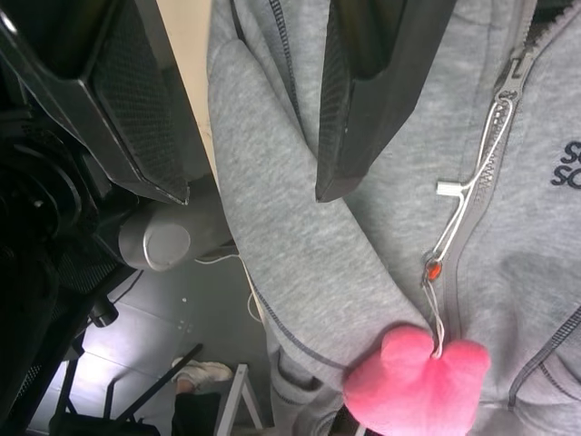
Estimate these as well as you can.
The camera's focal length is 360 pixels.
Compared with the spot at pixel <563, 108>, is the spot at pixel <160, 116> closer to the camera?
Yes.
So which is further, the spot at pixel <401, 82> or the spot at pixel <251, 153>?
spot at pixel <251, 153>
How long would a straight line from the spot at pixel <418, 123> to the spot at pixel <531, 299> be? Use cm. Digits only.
13.2
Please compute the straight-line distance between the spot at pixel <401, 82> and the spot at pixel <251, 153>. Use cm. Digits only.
12.2
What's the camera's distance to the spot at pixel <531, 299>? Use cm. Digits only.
21.2
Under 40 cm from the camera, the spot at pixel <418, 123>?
Yes.
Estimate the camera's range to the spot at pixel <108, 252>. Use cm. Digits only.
49.9
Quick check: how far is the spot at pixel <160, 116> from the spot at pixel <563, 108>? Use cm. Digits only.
17.4
